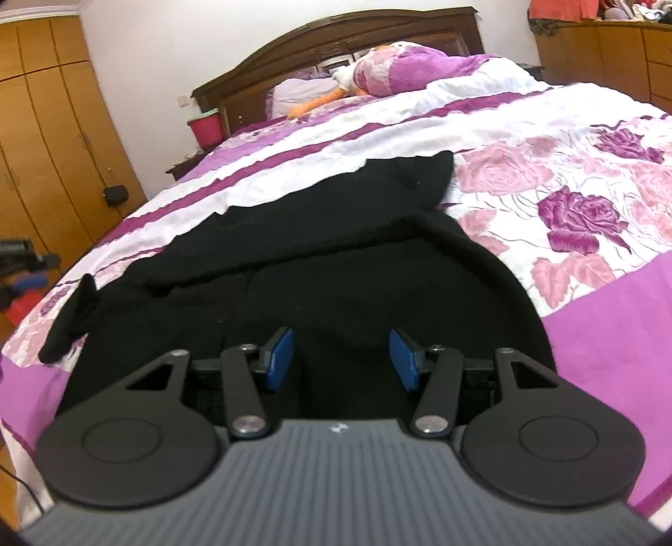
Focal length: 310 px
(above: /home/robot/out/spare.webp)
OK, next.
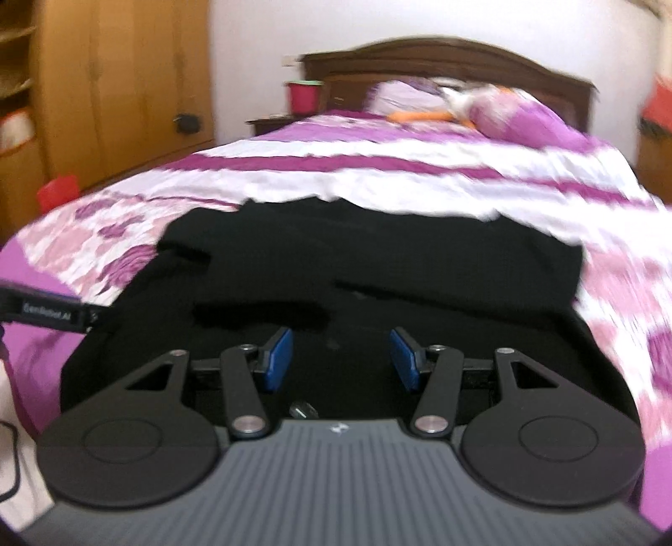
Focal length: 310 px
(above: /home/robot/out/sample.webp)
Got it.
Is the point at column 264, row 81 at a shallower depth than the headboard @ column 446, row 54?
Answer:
No.
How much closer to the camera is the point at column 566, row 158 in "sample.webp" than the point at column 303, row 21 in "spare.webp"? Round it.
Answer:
1.1m.
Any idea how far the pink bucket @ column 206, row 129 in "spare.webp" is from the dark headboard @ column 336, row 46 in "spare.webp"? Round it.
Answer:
1.1m.
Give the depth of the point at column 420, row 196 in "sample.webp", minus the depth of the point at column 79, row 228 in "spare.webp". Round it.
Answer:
-1.3m.
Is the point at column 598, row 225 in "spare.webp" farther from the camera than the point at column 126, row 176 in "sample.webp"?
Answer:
No.
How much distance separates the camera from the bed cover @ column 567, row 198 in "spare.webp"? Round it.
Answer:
0.2m.
